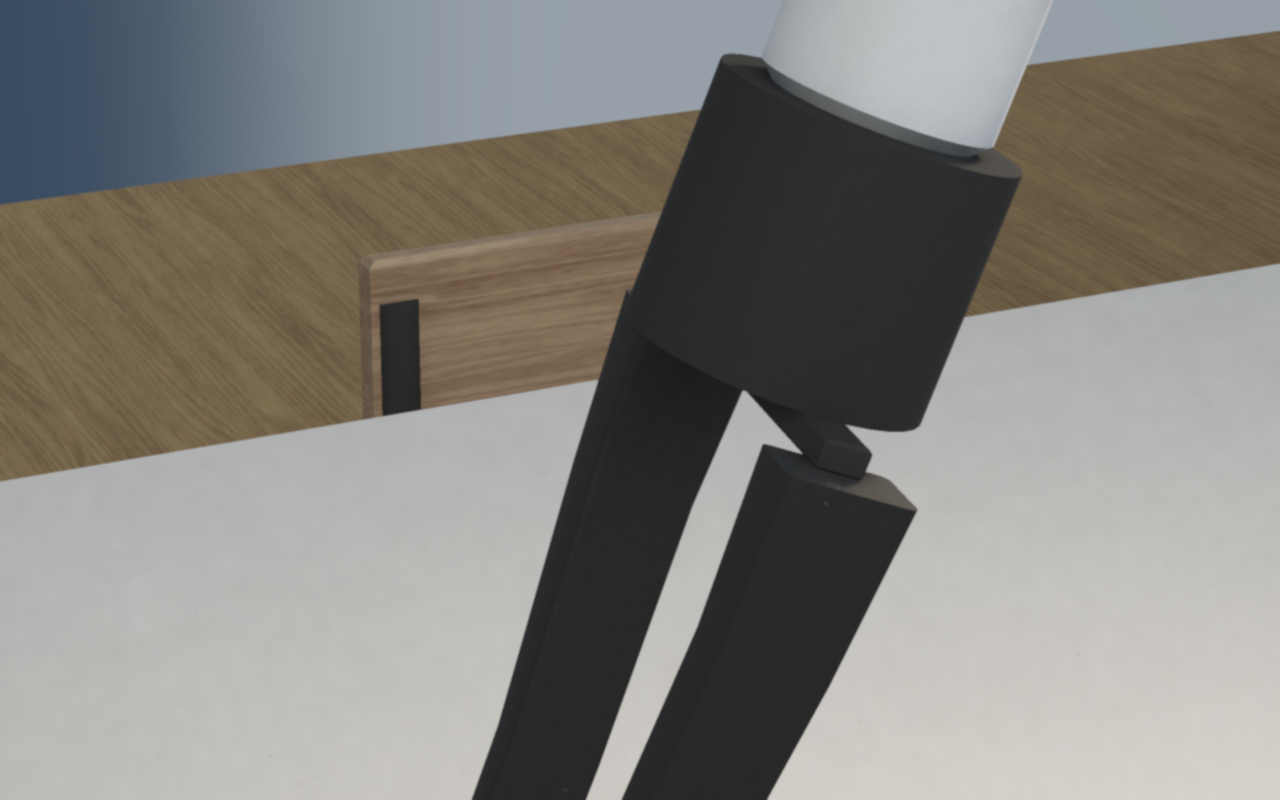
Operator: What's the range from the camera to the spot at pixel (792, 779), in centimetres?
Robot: The distance between the camera and the spot at pixel (792, 779) comes out to 142.6 cm.
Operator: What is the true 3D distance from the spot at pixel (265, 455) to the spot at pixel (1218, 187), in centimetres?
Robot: Between the spot at pixel (265, 455) and the spot at pixel (1218, 187), the distance is 345.8 cm.
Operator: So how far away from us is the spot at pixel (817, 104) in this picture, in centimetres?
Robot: The range from the camera to the spot at pixel (817, 104) is 60.5 cm.
